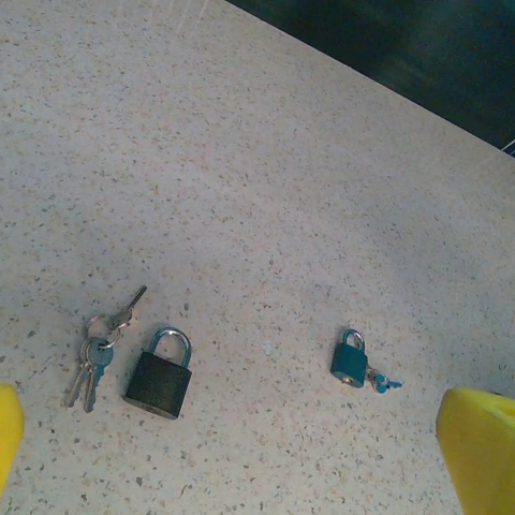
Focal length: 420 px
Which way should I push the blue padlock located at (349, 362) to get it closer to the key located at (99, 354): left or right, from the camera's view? Left.
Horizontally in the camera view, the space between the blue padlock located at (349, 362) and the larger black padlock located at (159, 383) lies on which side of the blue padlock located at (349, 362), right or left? Left.
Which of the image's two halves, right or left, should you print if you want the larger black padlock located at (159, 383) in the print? Left.
